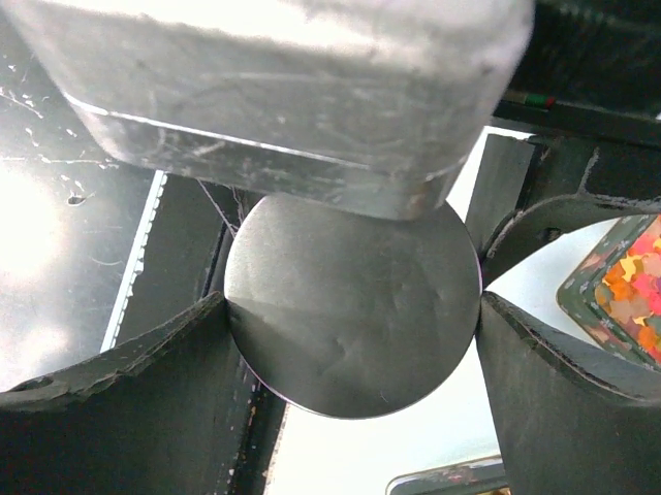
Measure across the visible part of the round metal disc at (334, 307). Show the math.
True size ≈ 7.8 cm
Endpoints: (230, 302), (478, 316)
Apparent size = √((478 - 230)² + (316 - 302)²) = 248 px
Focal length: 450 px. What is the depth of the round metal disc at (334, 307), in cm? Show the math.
Depth = focal length × true size / apparent size = 450 × 7.8 / 248 = 14.2 cm
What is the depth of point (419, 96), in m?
0.03
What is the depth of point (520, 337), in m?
0.11
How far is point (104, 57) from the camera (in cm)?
3.4
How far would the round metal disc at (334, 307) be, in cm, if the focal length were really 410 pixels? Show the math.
Depth = focal length × true size / apparent size = 410 × 7.8 / 248 = 12.9 cm
